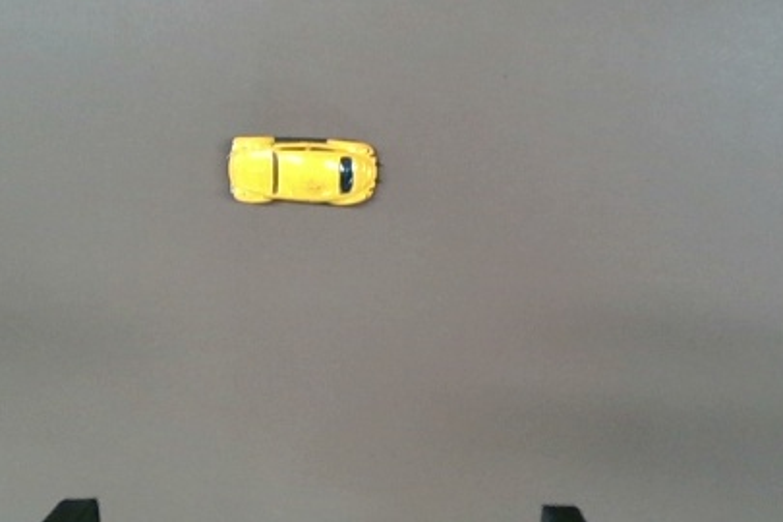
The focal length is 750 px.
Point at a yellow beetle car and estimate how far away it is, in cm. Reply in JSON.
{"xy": [300, 169], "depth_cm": 52.5}
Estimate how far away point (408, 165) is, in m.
0.55
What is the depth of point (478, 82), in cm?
53.5
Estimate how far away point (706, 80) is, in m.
0.53
